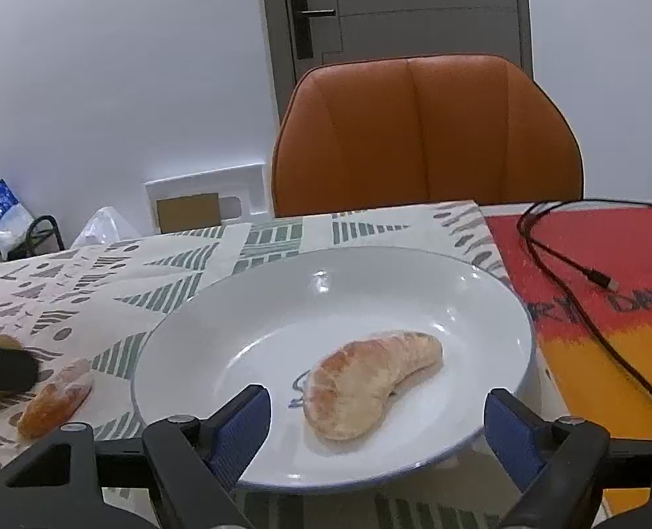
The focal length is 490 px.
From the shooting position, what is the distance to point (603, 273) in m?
0.342

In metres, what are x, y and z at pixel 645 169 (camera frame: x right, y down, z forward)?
(0.696, -0.216, 0.915)

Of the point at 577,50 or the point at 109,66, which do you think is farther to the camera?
the point at 109,66

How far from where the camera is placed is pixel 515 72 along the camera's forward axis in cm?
71.4

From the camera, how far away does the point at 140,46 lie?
5.087ft

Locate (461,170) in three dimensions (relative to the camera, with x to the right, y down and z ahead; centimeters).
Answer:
(21.0, -14.9, 74.9)

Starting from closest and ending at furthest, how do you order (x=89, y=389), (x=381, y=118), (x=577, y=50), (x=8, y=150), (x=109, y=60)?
(x=89, y=389)
(x=381, y=118)
(x=577, y=50)
(x=109, y=60)
(x=8, y=150)

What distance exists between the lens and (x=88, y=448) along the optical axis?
0.078m

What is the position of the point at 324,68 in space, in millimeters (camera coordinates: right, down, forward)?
(-7, -308, 741)

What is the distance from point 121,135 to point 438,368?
1.728 m

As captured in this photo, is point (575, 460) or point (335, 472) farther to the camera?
point (335, 472)

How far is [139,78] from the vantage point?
1.596 metres

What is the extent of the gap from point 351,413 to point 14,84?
6.657 ft

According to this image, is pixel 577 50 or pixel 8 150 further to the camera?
pixel 8 150

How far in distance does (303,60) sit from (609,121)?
38.57 inches

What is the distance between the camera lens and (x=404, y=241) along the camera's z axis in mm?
427

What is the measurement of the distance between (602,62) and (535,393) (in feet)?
3.746

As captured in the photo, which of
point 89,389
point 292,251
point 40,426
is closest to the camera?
point 40,426

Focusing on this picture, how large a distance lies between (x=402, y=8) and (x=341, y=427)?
61.57 inches

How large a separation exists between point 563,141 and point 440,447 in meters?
0.641

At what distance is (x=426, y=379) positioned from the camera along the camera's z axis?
0.246 metres

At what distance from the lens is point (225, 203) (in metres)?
1.741

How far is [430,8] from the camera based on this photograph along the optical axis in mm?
1456
